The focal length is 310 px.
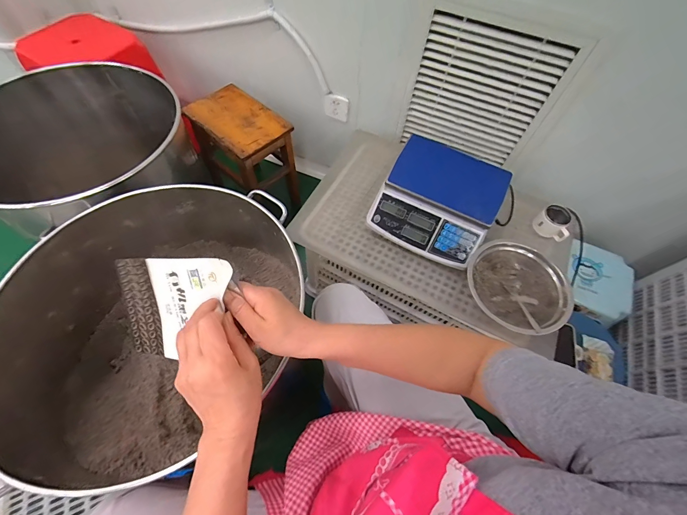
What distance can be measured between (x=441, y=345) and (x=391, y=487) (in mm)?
169

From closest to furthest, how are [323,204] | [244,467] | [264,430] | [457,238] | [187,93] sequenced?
[244,467] → [457,238] → [323,204] → [264,430] → [187,93]

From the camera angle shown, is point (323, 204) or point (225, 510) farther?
point (323, 204)

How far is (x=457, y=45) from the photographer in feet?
2.70

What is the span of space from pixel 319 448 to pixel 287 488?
0.259ft

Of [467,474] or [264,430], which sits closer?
[467,474]

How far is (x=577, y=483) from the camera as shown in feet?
0.67

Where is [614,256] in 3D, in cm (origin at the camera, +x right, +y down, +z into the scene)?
(78.9, -0.2, 90.2)

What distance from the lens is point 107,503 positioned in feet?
1.38

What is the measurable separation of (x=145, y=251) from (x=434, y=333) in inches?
26.62

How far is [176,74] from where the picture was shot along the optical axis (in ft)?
4.15

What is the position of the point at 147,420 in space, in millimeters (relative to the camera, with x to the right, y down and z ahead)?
(-348, 291, 552)

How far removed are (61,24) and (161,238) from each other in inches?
35.93

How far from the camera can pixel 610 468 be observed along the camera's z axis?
194mm

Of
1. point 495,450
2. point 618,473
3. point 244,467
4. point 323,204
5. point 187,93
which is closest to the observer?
point 618,473

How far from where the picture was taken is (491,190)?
80.1 cm

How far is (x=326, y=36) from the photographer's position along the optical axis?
100.6 centimetres

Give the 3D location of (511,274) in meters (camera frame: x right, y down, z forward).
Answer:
(0.401, 0.040, 0.740)

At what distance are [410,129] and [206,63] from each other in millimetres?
859

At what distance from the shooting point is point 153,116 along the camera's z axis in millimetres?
880

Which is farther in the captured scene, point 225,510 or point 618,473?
point 225,510

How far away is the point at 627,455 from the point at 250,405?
29.2 centimetres

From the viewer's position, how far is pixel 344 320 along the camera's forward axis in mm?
632
